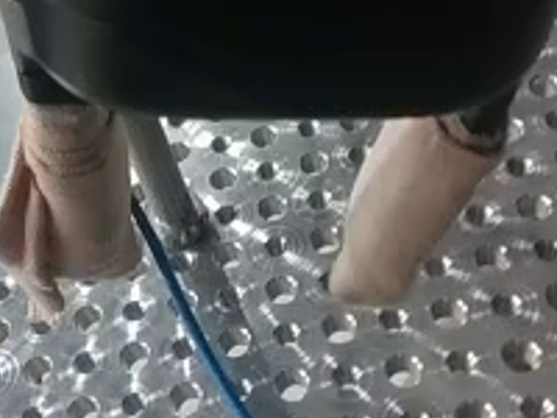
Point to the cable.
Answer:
(210, 352)

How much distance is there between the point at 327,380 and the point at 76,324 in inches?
2.91

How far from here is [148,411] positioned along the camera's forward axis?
0.220 meters

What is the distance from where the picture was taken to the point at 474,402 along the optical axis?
8.27 inches

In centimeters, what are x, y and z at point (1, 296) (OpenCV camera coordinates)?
(-8.3, 2.6, 24.8)

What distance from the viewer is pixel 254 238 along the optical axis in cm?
24.7

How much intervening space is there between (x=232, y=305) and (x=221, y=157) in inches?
2.11

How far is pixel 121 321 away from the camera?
0.779 feet

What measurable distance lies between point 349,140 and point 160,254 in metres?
0.069

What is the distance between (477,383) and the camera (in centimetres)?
21.3

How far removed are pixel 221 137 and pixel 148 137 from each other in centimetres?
5.3

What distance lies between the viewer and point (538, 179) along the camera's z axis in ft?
0.805

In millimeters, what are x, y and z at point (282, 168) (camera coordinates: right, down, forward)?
(1, -12, 261)

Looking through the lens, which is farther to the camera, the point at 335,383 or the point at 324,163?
the point at 324,163

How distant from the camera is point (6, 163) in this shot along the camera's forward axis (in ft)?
0.919

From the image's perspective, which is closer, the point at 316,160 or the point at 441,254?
the point at 441,254

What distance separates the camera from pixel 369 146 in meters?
0.261
